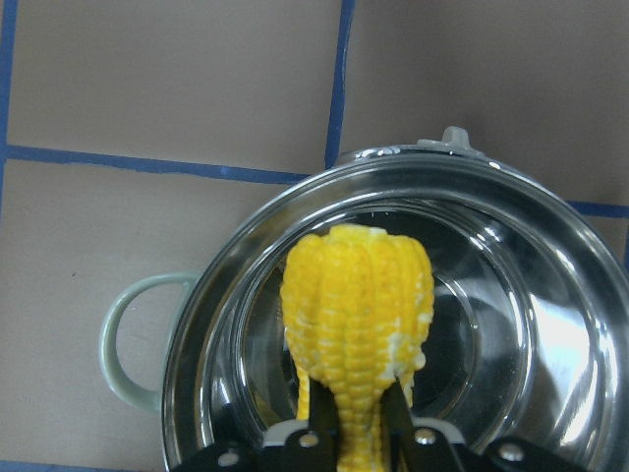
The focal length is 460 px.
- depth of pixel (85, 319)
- ~13.6 inches
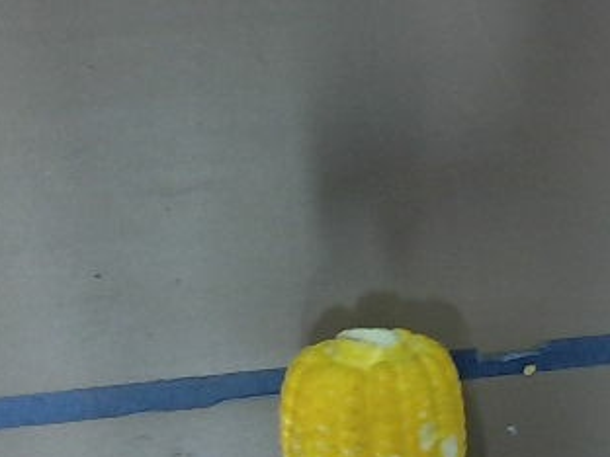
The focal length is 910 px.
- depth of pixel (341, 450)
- ~9.5 inches
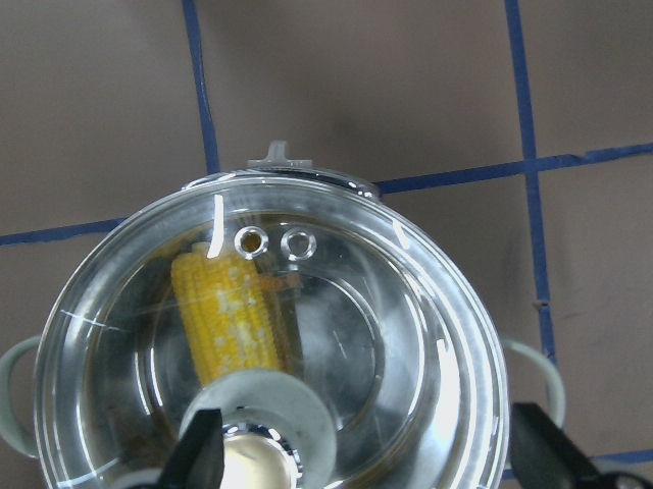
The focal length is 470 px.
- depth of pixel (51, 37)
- ~14.5 inches
